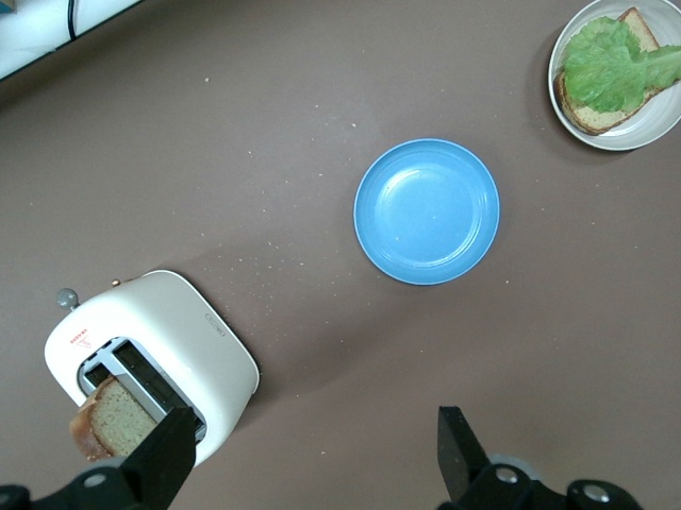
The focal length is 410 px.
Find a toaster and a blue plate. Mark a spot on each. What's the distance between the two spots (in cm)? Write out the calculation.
Toaster: pixel (150, 332), depth: about 44.5 cm
Blue plate: pixel (427, 202), depth: about 57.2 cm
Difference across the image: about 36.2 cm
Depth difference = 57.2 - 44.5 = 12.7 cm
Total distance = sqrt(difference across the image^2 + depth difference^2) = sqrt(36.2^2 + 12.7^2) = 38.4 cm
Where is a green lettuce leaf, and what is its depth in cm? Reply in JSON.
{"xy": [609, 71], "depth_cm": 52.3}
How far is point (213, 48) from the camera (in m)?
0.547
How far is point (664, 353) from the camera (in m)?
0.611
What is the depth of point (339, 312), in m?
0.603
